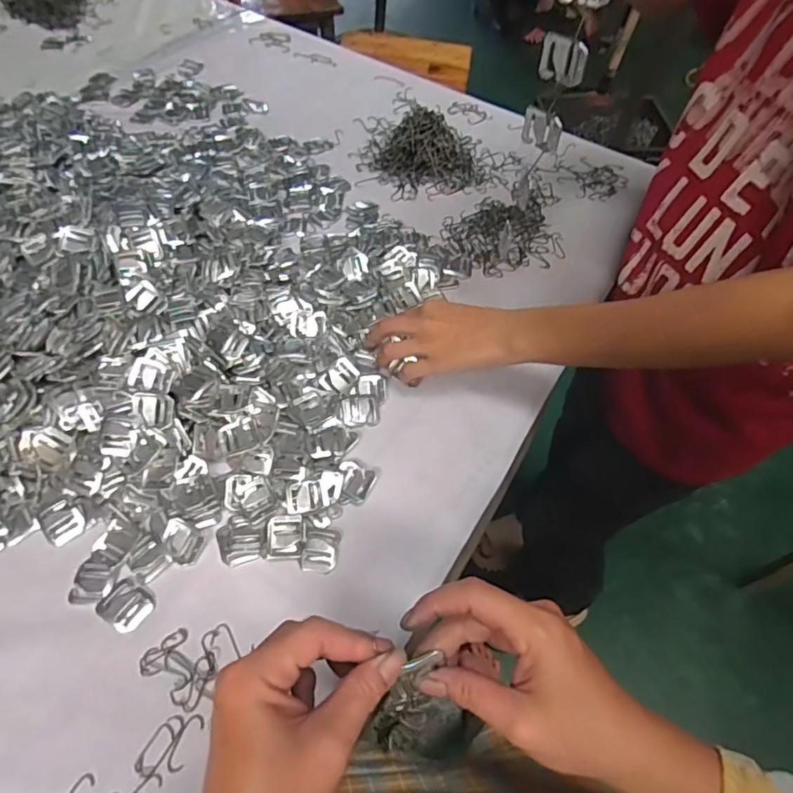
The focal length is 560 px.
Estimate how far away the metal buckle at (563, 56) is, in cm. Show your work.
Edge pixels: (569, 37), (555, 83)
True size ≈ 3.5 cm
Size in pixels = sqrt((569 - 555)^2 + (83 - 37)^2) = 48 px
Depth = focal length * true size / size in pixels = 560 * 3.5 / 48 = 40.8 cm
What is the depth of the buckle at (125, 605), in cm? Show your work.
Edge pixels: (145, 585), (109, 624)
True size ≈ 4.0 cm
Size in pixels = sqrt((145 - 109)^2 + (624 - 585)^2) = 53 px
Depth = focal length * true size / size in pixels = 560 * 4.0 / 53 = 42.3 cm
